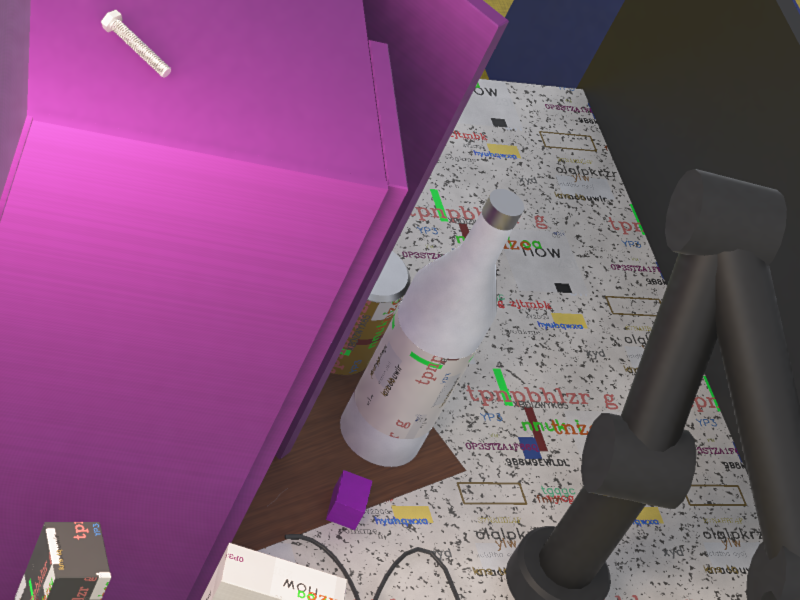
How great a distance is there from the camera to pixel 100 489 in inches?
60.24

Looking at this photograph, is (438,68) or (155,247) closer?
(155,247)

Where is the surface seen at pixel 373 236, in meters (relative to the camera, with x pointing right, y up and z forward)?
(-0.017, 0.041, 1.370)

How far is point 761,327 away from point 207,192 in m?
0.526

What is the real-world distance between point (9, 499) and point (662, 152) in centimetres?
92.0

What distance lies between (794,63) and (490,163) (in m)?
0.362

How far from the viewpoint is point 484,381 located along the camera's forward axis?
6.532ft

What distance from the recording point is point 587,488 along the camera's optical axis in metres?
1.719

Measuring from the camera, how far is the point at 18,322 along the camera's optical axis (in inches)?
54.75

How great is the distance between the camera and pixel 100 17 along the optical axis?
134.7 cm

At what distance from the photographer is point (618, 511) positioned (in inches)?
68.17

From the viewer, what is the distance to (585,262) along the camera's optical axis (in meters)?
2.159

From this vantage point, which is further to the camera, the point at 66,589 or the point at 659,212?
the point at 659,212

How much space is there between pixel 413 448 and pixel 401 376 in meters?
0.097

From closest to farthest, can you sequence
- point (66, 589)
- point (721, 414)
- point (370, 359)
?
point (66, 589) → point (370, 359) → point (721, 414)

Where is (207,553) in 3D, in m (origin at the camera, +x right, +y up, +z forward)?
(-0.145, -0.192, 1.600)

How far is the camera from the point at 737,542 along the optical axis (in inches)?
77.39
